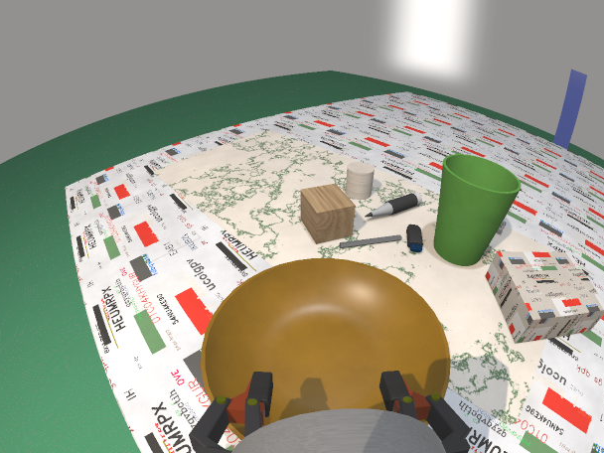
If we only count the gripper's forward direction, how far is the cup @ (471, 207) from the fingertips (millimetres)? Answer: 130 millimetres
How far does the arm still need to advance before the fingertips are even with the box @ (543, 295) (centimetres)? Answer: 7.6 centimetres
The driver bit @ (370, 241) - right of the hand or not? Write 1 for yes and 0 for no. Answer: 1
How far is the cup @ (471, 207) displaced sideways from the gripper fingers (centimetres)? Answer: 14.6 centimetres right
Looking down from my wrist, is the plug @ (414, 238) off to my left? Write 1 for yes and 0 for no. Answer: 0
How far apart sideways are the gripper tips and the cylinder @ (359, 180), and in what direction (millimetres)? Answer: 60 millimetres right
